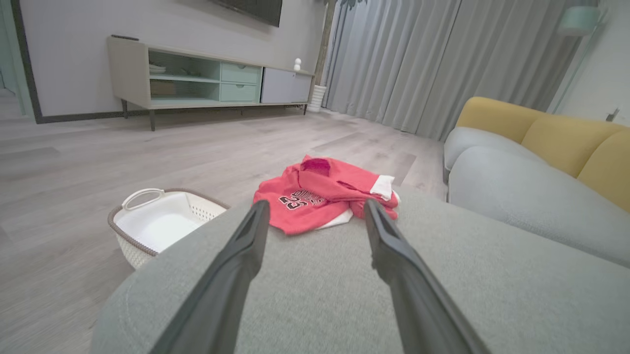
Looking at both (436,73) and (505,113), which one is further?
(436,73)

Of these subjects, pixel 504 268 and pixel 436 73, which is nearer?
pixel 504 268

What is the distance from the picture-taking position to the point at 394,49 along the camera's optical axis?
3318 millimetres

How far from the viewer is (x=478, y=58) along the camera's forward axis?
9.680 feet

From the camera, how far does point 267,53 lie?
2.54 meters

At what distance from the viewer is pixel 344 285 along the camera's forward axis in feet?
0.77

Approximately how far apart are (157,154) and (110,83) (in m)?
0.75

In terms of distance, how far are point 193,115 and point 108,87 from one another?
1.956 feet

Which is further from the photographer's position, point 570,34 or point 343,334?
point 570,34

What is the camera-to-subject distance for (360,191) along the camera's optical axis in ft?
1.14

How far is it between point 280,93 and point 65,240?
2148 mm

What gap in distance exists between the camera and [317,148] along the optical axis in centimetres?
191.0

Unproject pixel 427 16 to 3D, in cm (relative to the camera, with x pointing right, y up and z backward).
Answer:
(145.7, 222.8, -302.9)

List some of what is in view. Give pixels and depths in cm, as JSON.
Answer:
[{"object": "low cabinet", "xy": [197, 78], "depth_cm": 167.0}, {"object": "mustard-yellow backrest", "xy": [541, 128], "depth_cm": 196.8}]

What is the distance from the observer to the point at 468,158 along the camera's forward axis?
4.157 feet

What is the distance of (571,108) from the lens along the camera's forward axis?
7.281 feet

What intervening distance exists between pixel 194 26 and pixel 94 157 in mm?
1311

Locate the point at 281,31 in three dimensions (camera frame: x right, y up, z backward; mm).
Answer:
(-363, 1714, -2584)
